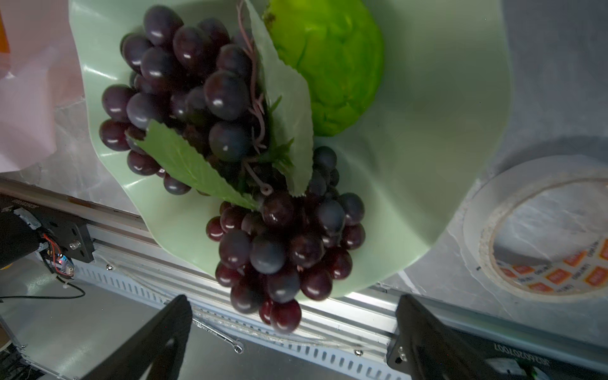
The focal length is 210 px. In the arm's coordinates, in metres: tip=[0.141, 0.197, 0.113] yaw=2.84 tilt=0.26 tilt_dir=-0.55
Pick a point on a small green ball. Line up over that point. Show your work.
Small green ball: at (332, 62)
Where the gripper would land: (307, 278)
Error right in the picture ≈ 0.003 m
Error up in the picture ≈ 0.094 m
Picture right, in the arm's axes = (cos(yaw), sin(yaw)) = (cos(2.84), sin(2.84)) = (-0.955, 0.297)
Picture up, in the arm's axes = (-sin(yaw), cos(yaw)) = (-0.297, -0.955)
Move = error right × picture right + error up × picture up = 0.003 × (-0.955, 0.297) + 0.094 × (-0.297, -0.955) = (-0.031, -0.089) m
Target = tip + move = (0.141, 0.197) + (-0.031, -0.089) = (0.110, 0.108) m
Length of the move = √((-0.031)² + (-0.089)²) = 0.094 m
Lined up before the move (within 0.02 m)? 0.094 ≥ 0.02, so no
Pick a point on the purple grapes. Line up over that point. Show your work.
Purple grapes: at (269, 243)
Where the gripper would land: (307, 278)
Error right in the picture ≈ -0.017 m
Error up in the picture ≈ 0.022 m
Picture right, in the arm's axes = (cos(yaw), sin(yaw)) = (cos(2.84), sin(2.84)) = (-0.955, 0.297)
Picture up, in the arm's axes = (-sin(yaw), cos(yaw)) = (-0.297, -0.955)
Move = error right × picture right + error up × picture up = -0.017 × (-0.955, 0.297) + 0.022 × (-0.297, -0.955) = (0.010, -0.026) m
Target = tip + move = (0.141, 0.197) + (0.010, -0.026) = (0.151, 0.171) m
Length of the move = √(0.010² + (-0.026)²) = 0.028 m
Lined up before the move (within 0.02 m)? 0.028 ≥ 0.02, so no
